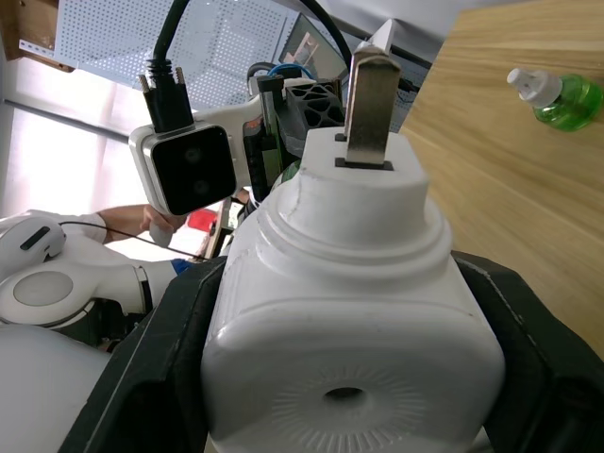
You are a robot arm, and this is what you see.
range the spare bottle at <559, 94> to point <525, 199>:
4.4 inches
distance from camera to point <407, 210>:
2.5 inches
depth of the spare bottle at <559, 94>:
12.8 inches
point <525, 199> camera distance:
15.4 inches
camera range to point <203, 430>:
2.7 inches
